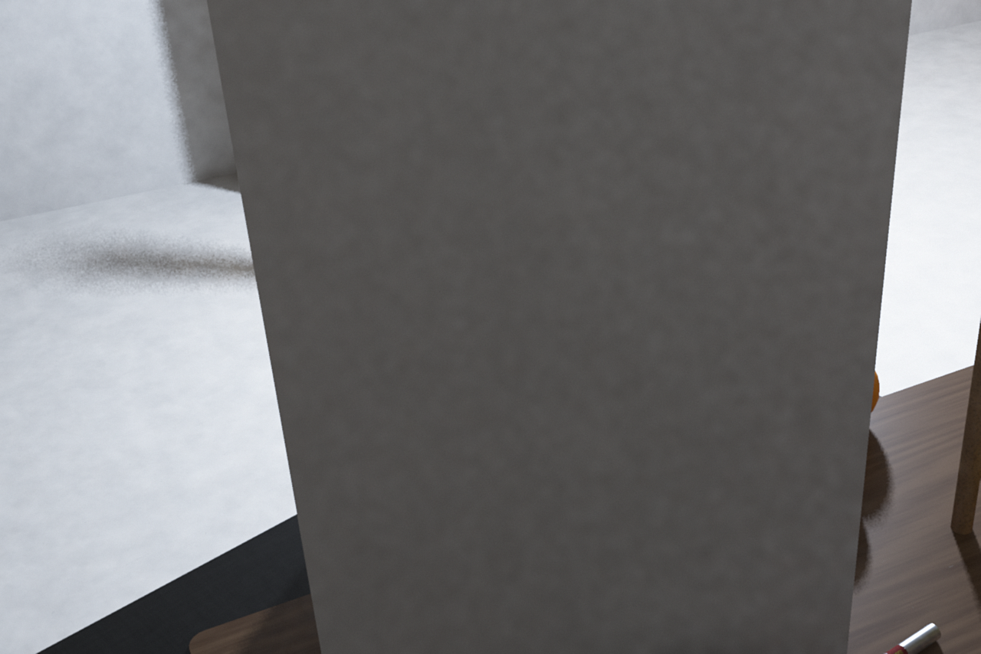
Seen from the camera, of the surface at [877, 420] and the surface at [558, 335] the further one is the surface at [877, 420].
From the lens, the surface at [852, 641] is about 83 centimetres away.
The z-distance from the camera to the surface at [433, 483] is 62 centimetres.
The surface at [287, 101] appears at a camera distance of 52 centimetres.
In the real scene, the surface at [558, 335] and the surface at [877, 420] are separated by 53 centimetres, point to point.
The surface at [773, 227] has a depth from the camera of 57 centimetres.
